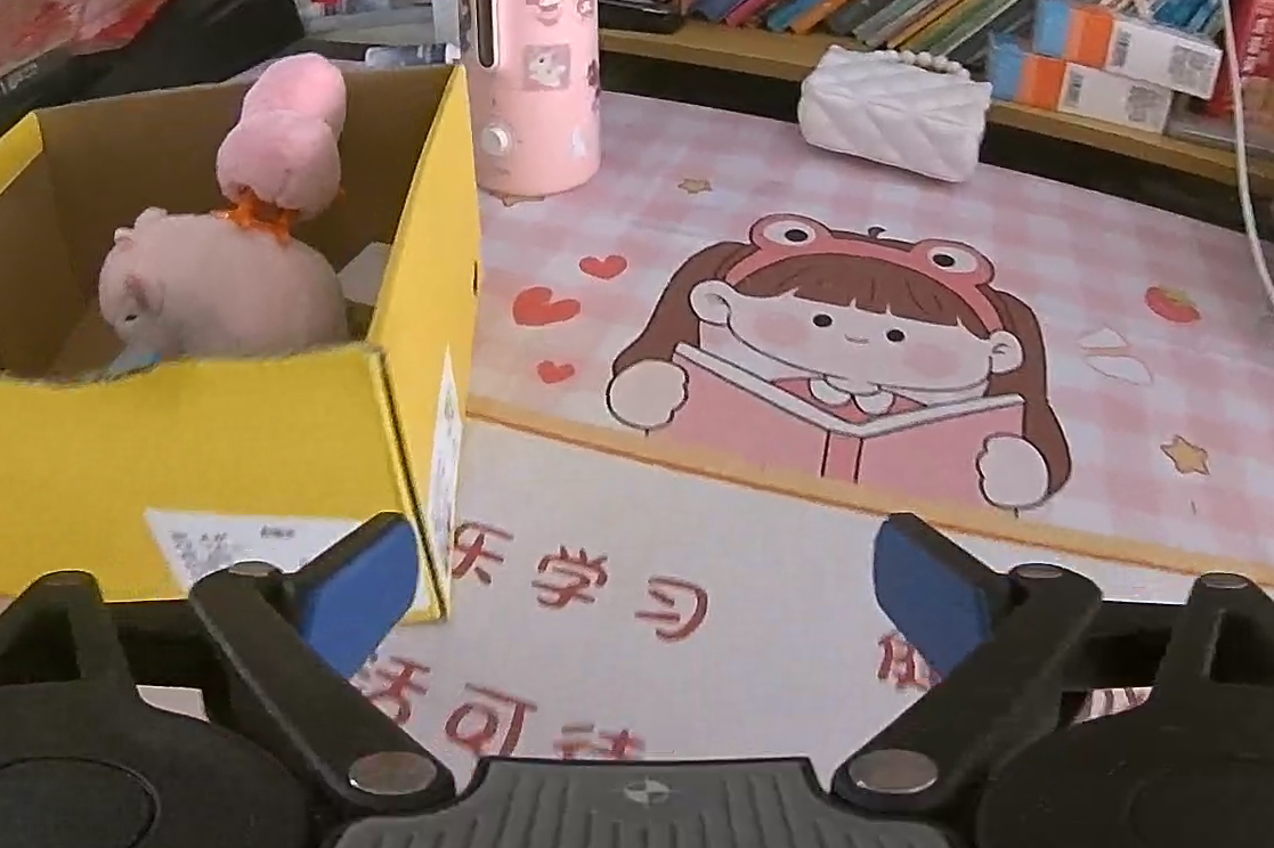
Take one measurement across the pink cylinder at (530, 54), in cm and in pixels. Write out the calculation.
Actual size ~ 7.7 cm
Edge pixels: (463, 57), (598, 52)
Size in pixels = sqrt((598 - 463)**2 + (57 - 52)**2) = 135 px
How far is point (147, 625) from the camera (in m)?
0.078
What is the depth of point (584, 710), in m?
0.242
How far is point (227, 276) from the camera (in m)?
0.299
